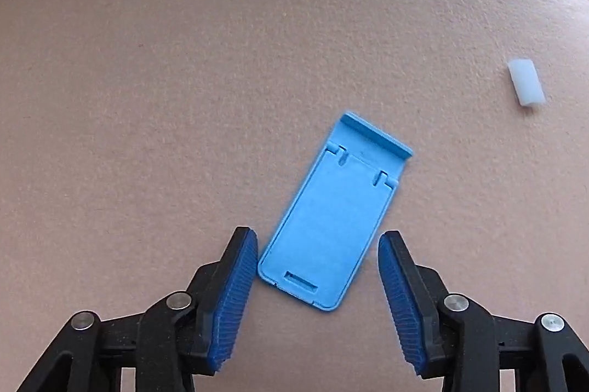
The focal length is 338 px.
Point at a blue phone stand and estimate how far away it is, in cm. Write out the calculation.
Position in the image: (336, 213)
Edges: (290, 295), (384, 133)
Span in the image = √((384 - 290)² + (295 - 133)²) = 187 px
Physical span ≈ 7.8 cm
Distance = focal length · physical span / span in the image = 338 · 7.8 / 187 = 14.1 cm
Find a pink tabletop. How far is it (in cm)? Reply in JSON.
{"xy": [152, 82], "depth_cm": 13.4}
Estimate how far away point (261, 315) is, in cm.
11.7
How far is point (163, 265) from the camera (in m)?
0.114
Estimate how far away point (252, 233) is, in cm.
11.7
